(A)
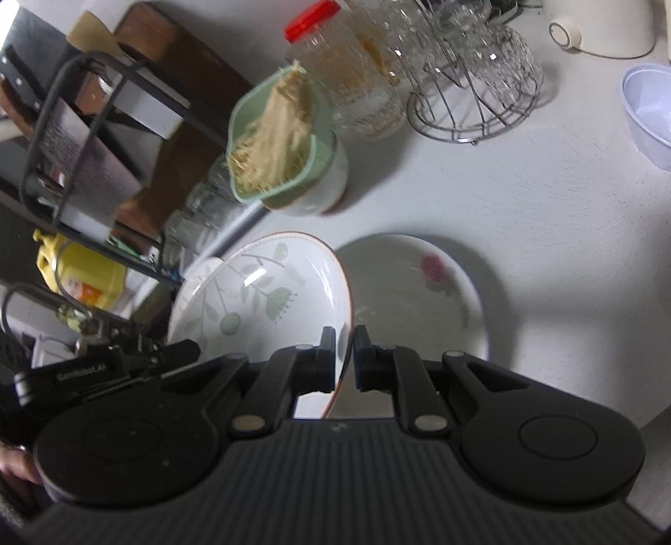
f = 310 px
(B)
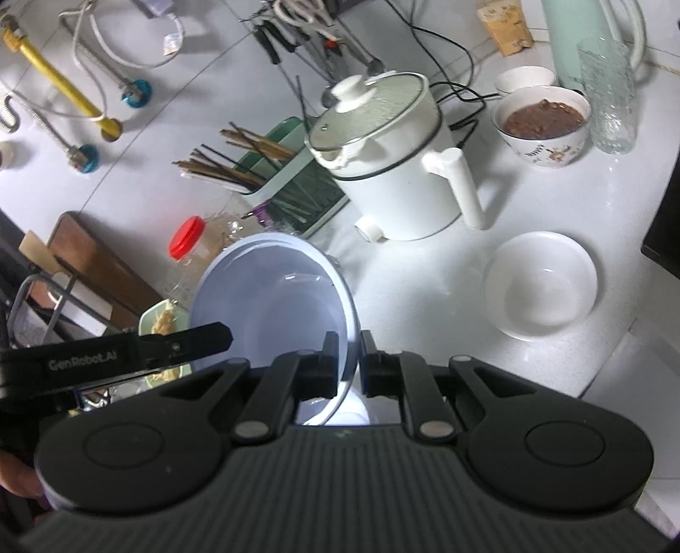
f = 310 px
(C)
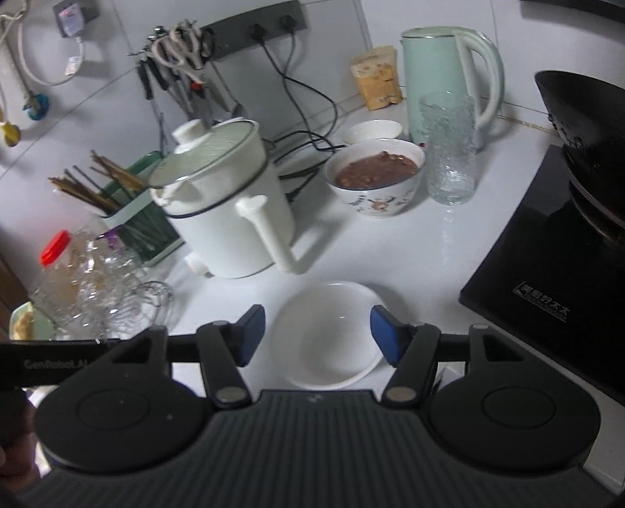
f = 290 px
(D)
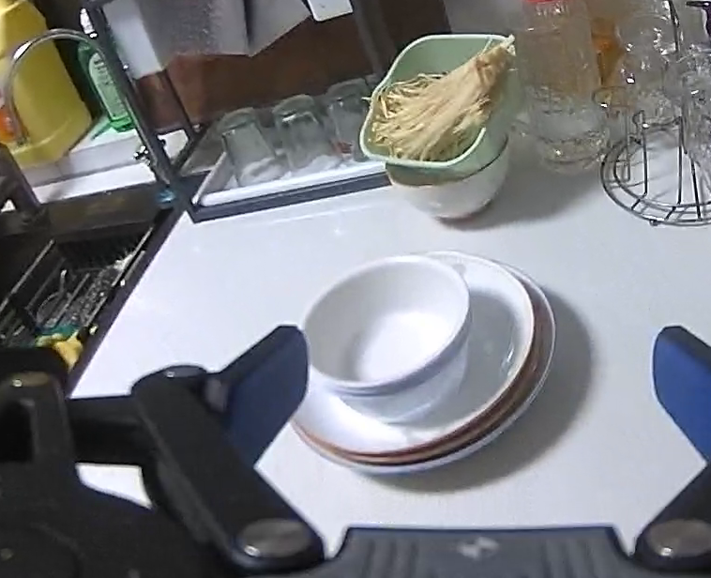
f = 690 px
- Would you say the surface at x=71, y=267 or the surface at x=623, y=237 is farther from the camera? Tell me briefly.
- The surface at x=71, y=267 sits farther back.
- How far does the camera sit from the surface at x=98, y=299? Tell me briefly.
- Somewhere near 85.7 centimeters.
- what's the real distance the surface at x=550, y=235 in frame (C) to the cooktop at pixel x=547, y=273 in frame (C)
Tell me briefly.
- They're about 6.7 centimeters apart.
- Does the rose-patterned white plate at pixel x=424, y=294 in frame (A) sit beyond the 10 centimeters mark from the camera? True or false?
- True
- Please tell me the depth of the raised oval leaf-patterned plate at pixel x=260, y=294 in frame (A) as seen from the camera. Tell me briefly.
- Depth: 22.4 centimeters.
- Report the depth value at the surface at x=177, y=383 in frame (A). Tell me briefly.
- Roughly 6.9 centimeters from the viewpoint.
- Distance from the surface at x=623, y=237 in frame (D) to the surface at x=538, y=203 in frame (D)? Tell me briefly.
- My estimate is 10.1 centimeters.
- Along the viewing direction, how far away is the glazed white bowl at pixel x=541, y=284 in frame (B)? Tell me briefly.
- I'd estimate 29.1 centimeters.
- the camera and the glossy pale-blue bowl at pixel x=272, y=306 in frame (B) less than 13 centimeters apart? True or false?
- False
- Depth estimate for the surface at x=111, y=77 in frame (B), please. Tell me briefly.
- Approximately 35.9 centimeters.
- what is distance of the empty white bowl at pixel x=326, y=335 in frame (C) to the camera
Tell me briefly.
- Maybe 30.7 centimeters.
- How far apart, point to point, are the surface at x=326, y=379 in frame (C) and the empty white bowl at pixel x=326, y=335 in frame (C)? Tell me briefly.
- Roughly 5.5 centimeters.
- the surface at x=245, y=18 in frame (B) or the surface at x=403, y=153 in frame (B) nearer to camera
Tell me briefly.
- The surface at x=403, y=153 in frame (B) is the nearer one.
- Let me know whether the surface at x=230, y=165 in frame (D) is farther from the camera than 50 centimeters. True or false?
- True
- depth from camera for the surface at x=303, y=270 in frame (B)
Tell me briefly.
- Close to 17.6 centimeters.
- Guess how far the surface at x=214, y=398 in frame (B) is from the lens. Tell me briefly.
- Estimated at 6.8 centimeters.
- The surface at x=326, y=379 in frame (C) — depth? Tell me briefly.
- Estimated at 26.2 centimeters.
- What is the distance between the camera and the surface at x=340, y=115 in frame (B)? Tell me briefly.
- 35.3 centimeters from the camera.
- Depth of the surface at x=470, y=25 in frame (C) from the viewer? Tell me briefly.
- Close to 46.5 centimeters.
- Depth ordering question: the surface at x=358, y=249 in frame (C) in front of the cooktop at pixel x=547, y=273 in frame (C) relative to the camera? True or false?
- False
